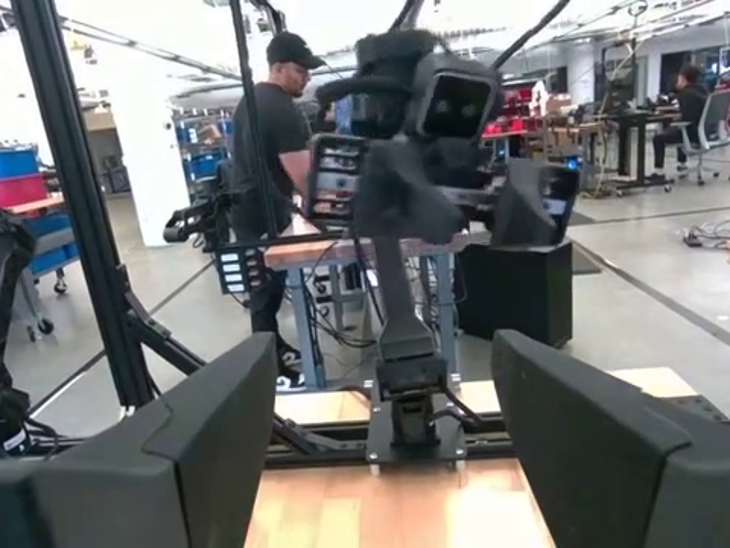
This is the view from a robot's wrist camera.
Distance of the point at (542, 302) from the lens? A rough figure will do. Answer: The depth at the point at (542, 302) is 95 in.
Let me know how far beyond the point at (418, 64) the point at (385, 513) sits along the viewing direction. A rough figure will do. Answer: The point at (385, 513) is more remote from the camera than the point at (418, 64) by 7 in.
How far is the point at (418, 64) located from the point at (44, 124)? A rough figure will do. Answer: As the crow flies, the point at (418, 64) to the point at (44, 124) is 17 in.
